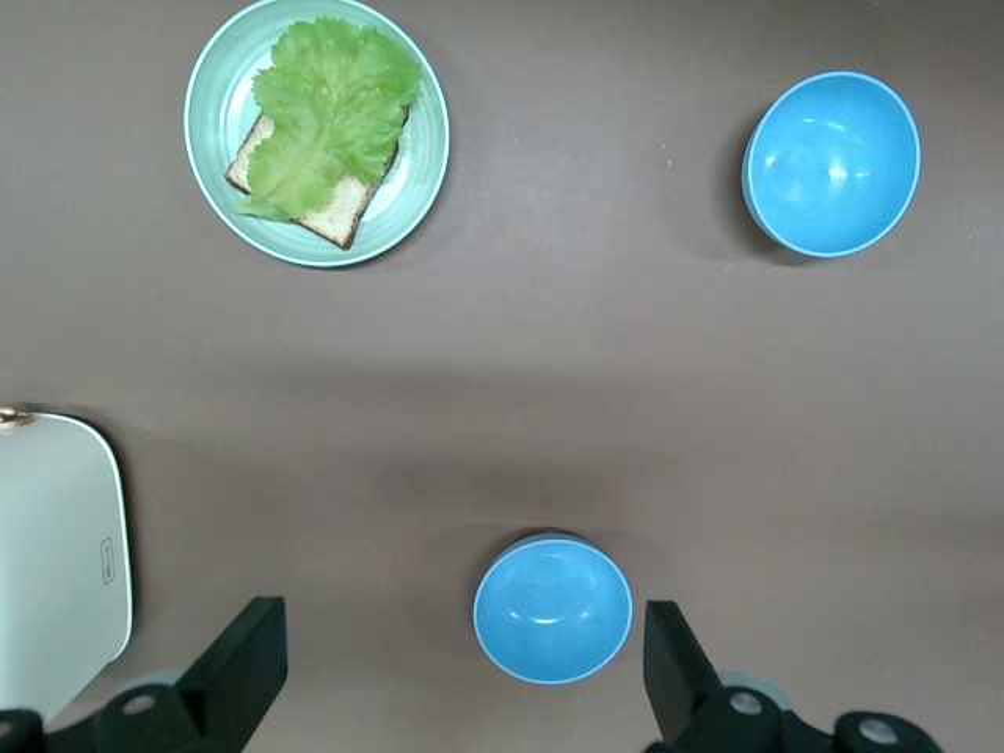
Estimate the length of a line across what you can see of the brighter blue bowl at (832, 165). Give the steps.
Physical span ~ 13.2 cm
Opposite edges: (773, 105), (893, 225)
Apparent span = sqrt((893 - 773)**2 + (225 - 105)**2) = 170 px
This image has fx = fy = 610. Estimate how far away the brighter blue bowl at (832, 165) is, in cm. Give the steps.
Depth = focal length * physical span / apparent span = 610 * 13.2 / 170 = 47.4 cm
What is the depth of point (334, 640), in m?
0.569
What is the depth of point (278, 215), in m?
0.478
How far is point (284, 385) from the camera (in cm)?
52.2
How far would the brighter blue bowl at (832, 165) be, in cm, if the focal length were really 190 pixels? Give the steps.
Depth = focal length * physical span / apparent span = 190 * 13.2 / 170 = 14.8 cm
